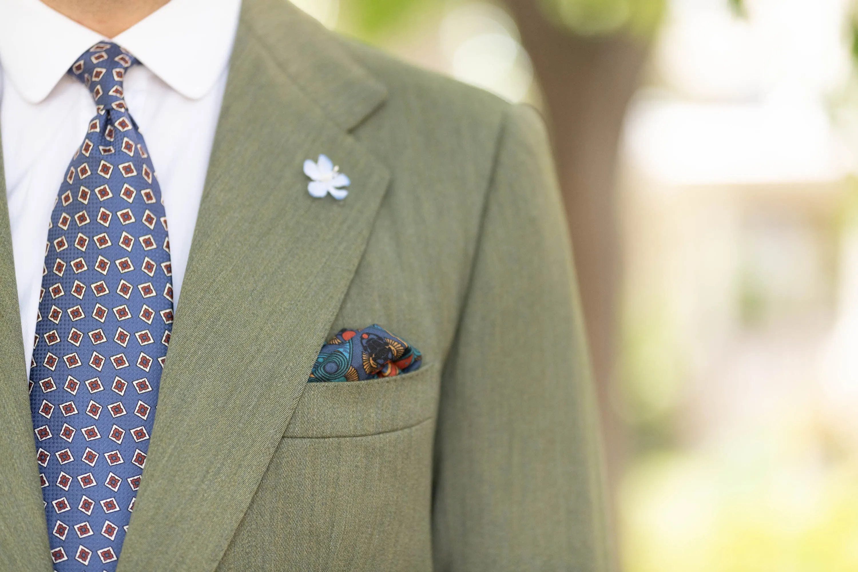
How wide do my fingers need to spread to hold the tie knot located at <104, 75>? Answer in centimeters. Probably around 5 cm.
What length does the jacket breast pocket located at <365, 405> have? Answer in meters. About 0.10 m, I think.
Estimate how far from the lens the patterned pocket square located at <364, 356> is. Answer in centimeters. The patterned pocket square located at <364, 356> sits about 83 cm away.
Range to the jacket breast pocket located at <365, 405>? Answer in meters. Roughly 0.83 m.
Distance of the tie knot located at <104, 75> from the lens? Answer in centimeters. It's roughly 85 cm from the lens.
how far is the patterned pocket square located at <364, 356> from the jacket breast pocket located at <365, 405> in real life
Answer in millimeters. Looks like 34 mm.
